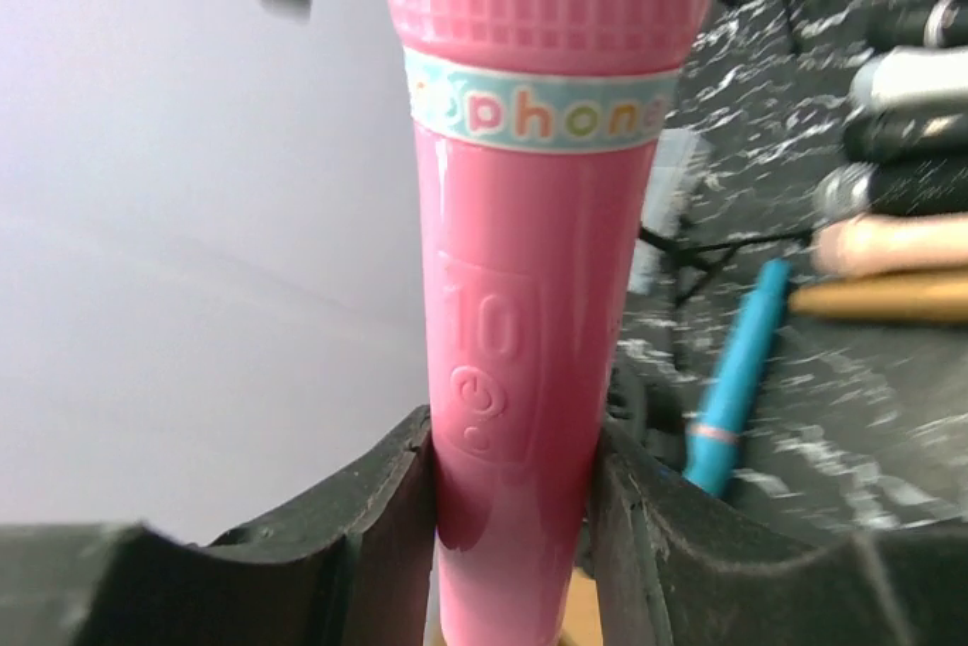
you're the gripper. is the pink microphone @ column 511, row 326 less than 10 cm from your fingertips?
Yep.

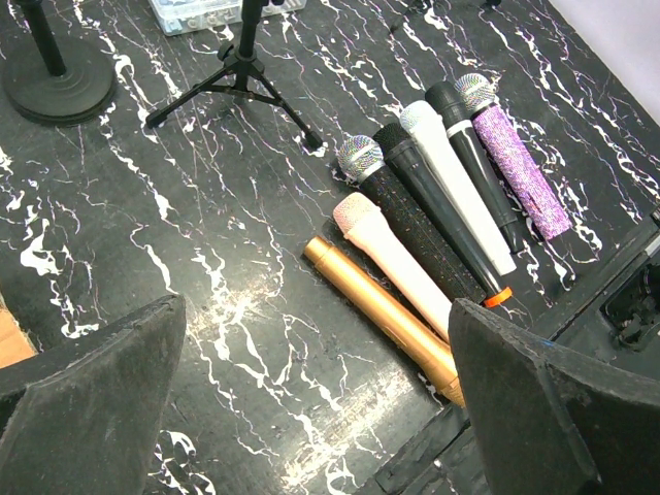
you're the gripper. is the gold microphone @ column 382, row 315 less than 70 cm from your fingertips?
Yep.

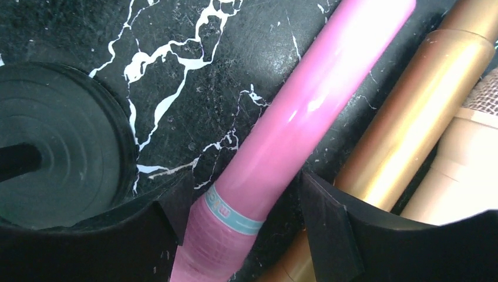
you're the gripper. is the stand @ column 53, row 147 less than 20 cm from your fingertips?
Yep.

